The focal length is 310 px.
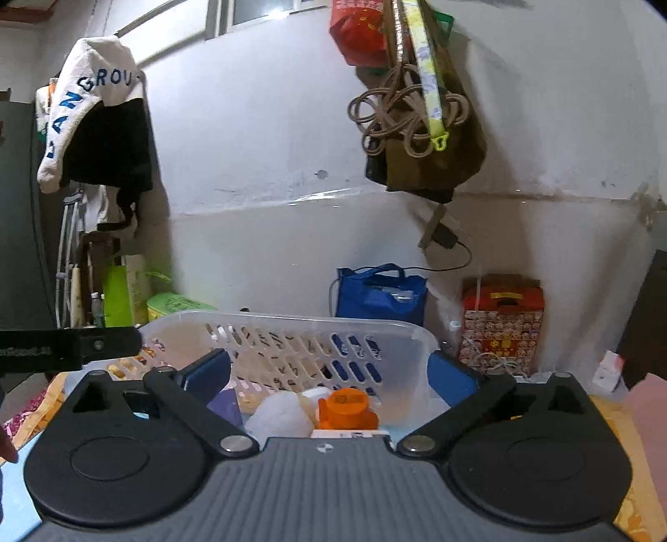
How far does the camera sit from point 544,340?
820mm

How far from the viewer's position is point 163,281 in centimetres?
111.7

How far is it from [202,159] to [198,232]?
10.39 inches

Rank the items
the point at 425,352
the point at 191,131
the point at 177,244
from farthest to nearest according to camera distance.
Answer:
the point at 177,244, the point at 191,131, the point at 425,352

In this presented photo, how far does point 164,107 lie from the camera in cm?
94.8

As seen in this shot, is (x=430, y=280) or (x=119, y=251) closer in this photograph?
(x=430, y=280)

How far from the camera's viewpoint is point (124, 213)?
0.965 metres

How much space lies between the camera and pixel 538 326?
770 millimetres

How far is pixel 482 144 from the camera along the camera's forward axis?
57.4cm

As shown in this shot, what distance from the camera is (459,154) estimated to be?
56.9 cm

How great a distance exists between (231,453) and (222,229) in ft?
3.405

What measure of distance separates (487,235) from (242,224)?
0.761 metres

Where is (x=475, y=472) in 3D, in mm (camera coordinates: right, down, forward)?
(26, 35, 43)

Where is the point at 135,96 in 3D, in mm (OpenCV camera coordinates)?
(-775, -723, 893)

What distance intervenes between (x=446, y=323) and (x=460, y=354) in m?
0.105

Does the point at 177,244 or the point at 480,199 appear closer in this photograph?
the point at 480,199

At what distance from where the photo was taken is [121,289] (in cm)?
94.2

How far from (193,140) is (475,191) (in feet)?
3.096

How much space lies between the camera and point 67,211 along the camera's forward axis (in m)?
1.167

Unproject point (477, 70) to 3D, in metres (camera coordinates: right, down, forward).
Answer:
(0.425, -0.603, 0.674)

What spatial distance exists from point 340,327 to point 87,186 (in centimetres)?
161.1

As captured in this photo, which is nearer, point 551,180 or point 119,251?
point 551,180

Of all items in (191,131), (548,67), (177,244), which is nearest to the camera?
(548,67)
